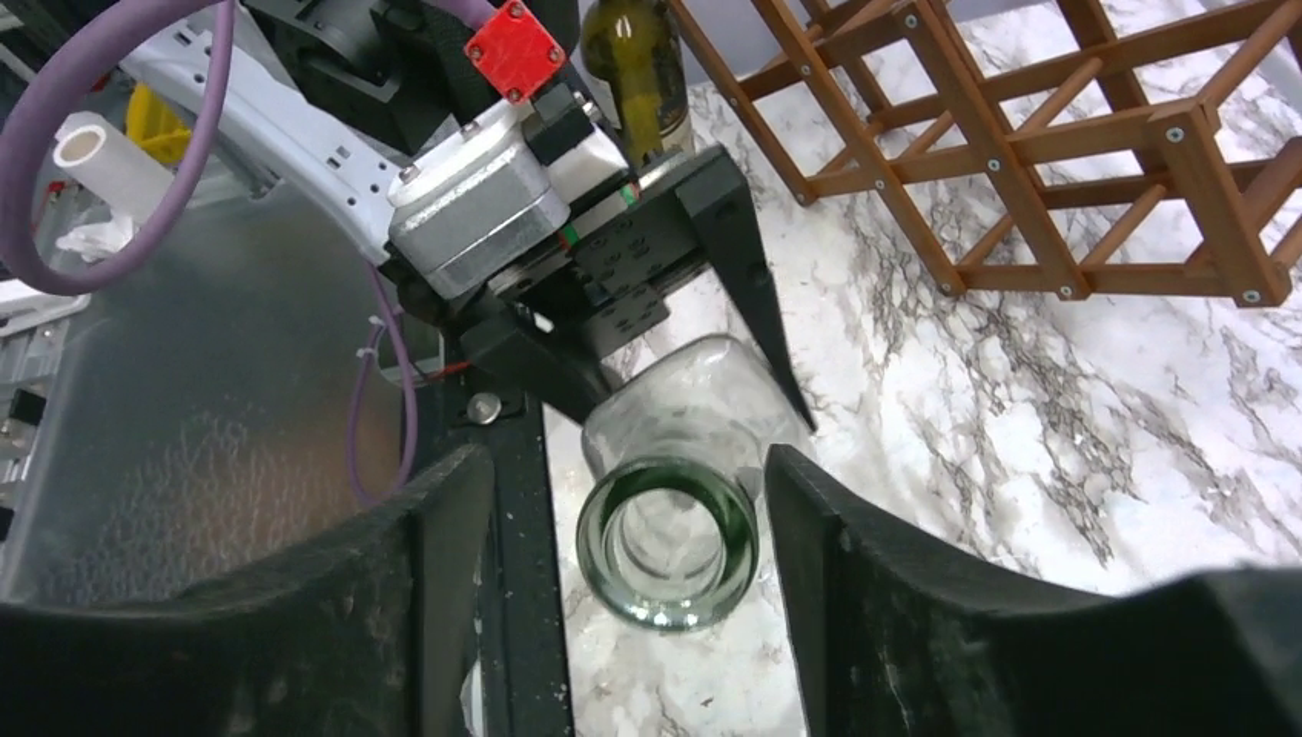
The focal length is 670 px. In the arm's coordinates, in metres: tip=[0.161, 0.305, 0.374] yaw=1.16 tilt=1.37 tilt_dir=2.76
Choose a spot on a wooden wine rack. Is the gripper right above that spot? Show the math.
Wooden wine rack: pixel (1232, 192)
Going straight down, the gripper lands at: (721, 643)
Offset right in the image ≈ 0.277 m
Offset up in the image ≈ 0.180 m
Image right, in the arm's axes = (cos(yaw), sin(yaw)) = (cos(1.16), sin(1.16)) = (0.399, 0.917)
Image up, in the arm's axes = (-sin(yaw), cos(yaw)) = (-0.917, 0.399)
Move = offset right * image right + offset up * image up = 0.277 * (0.399, 0.917) + 0.180 * (-0.917, 0.399) = (-0.055, 0.326) m
New position = tip + move = (0.161, 0.305) + (-0.055, 0.326) = (0.106, 0.631) m
Length of the move = sqrt((-0.055)^2 + 0.326^2) = 0.331 m
Lined up (within 0.02 m)? 0.331 >= 0.02, so no
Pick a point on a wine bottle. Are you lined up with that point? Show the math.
Wine bottle: pixel (630, 45)
Going straight down, the gripper lands at: (721, 643)
Offset right in the image ≈ -0.034 m
Offset up in the image ≈ 0.377 m
Image right, in the arm's axes = (cos(yaw), sin(yaw)) = (cos(1.16), sin(1.16)) = (0.399, 0.917)
Image up, in the arm's axes = (-sin(yaw), cos(yaw)) = (-0.917, 0.399)
Move = offset right * image right + offset up * image up = -0.034 * (0.399, 0.917) + 0.377 * (-0.917, 0.399) = (-0.359, 0.119) m
New position = tip + move = (0.161, 0.305) + (-0.359, 0.119) = (-0.198, 0.424) m
Length of the move = sqrt((-0.359)^2 + 0.119^2) = 0.378 m
Lined up (within 0.02 m)? 0.378 >= 0.02, so no
